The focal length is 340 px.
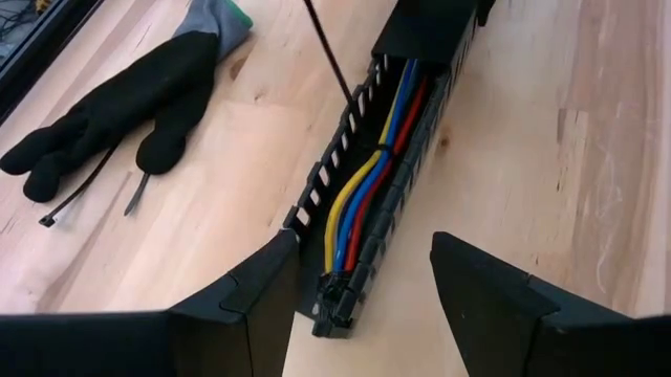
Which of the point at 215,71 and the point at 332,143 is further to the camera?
the point at 215,71

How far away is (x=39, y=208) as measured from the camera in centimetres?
27.7

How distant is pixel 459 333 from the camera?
8.7cm

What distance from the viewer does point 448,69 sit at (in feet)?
0.64

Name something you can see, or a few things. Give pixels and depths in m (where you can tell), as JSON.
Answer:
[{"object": "smooth black lid", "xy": [419, 30], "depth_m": 0.207}, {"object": "cables", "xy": [356, 200]}, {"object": "thin black stick", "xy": [330, 52]}]

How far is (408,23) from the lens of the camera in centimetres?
21.3

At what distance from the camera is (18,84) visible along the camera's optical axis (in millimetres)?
341

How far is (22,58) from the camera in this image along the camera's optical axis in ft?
1.12

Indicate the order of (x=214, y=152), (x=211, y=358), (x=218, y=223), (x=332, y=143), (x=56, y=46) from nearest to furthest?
(x=211, y=358), (x=332, y=143), (x=218, y=223), (x=214, y=152), (x=56, y=46)

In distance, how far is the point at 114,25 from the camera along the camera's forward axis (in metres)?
0.36

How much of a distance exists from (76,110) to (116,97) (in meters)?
0.04

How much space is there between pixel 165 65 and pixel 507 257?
30.4 centimetres

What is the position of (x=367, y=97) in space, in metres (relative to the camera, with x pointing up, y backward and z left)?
(0.060, -0.216, -0.019)

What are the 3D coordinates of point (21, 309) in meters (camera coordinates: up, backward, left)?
(-0.085, -0.242, 0.228)

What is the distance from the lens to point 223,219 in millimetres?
242

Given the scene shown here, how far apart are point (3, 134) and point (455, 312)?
16.94 inches

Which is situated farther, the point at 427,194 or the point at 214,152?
the point at 214,152

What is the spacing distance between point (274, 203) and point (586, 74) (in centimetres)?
23.7
